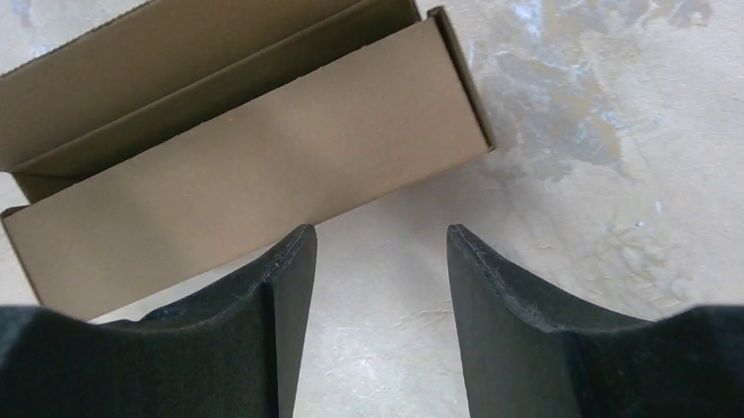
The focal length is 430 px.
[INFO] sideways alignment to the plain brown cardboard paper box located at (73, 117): Left 10.5 cm
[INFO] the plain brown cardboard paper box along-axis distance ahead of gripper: 2.8 cm
